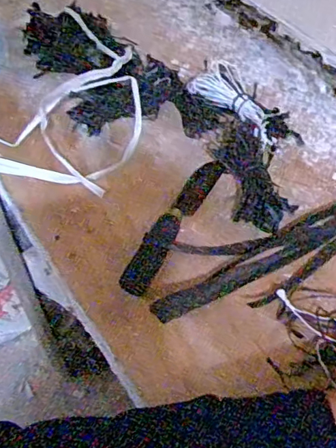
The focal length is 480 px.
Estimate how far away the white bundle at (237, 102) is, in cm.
61.7
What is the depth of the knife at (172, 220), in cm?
52.4
